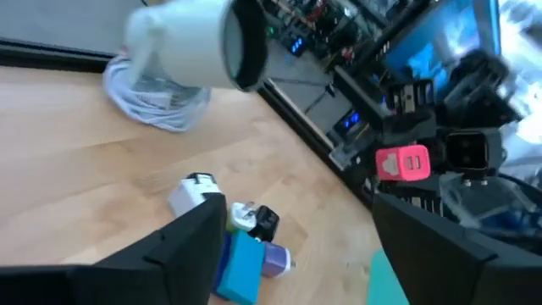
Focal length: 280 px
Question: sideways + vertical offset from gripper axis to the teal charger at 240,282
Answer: Centering the claw on the teal charger at 240,282 means moving it 1.6 inches left and 5.3 inches down.

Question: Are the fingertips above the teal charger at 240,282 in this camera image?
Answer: Yes.

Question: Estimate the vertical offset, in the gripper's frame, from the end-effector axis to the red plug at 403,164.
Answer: In the gripper frame, the vertical correction needed to align with the red plug at 403,164 is 1.6 inches down.

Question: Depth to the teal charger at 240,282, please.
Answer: The teal charger at 240,282 is at a depth of 9.6 inches.

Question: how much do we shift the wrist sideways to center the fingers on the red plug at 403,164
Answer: To be in line with the red plug at 403,164, the fingertips should slide 4.5 inches right.

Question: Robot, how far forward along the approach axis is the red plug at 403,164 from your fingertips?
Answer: Measured along the approach axis, the fingertips are short of the red plug at 403,164 by 5.7 inches.

